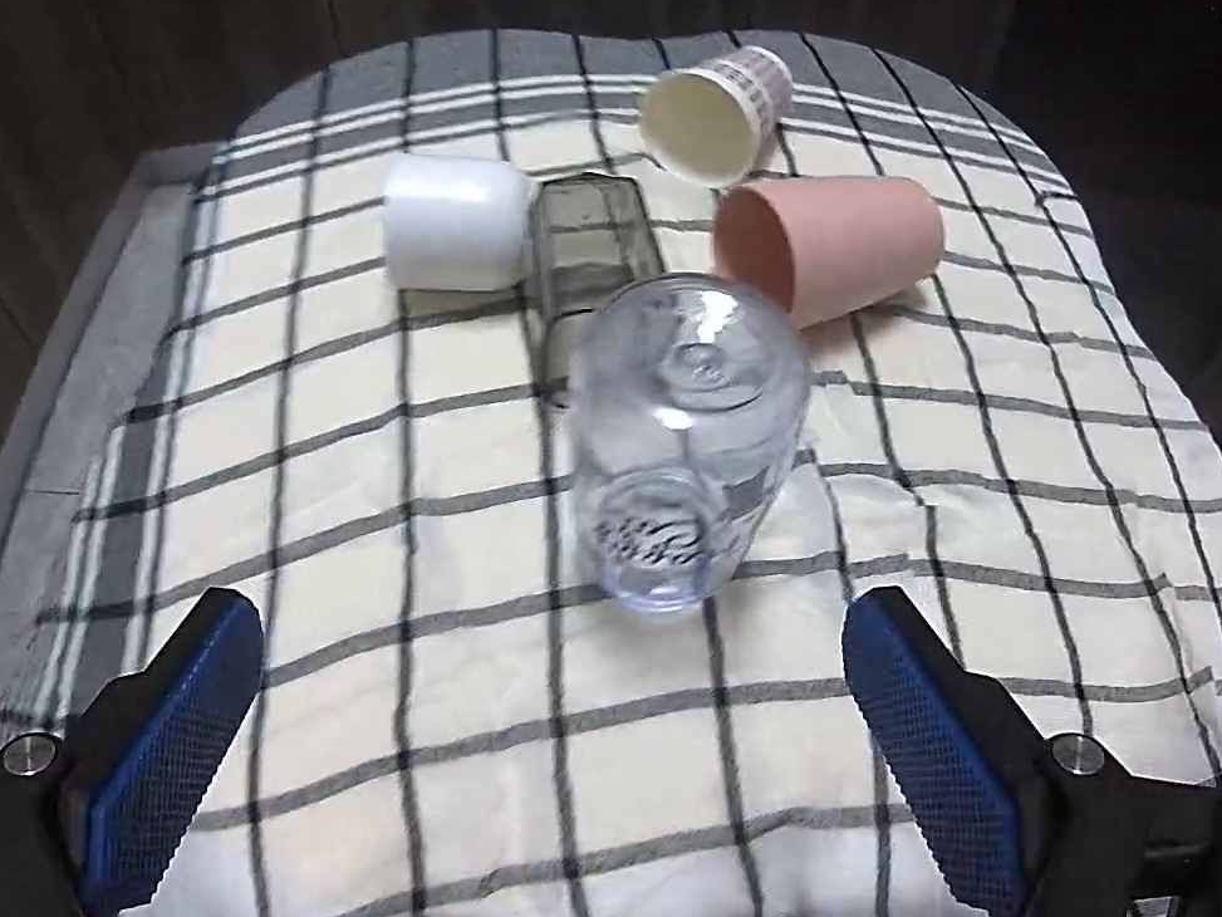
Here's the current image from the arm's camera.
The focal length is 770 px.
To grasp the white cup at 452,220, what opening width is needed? 6.5 cm
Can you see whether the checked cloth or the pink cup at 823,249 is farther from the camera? The pink cup is deeper.
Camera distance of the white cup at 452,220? Roughly 34.5 cm from the viewpoint.
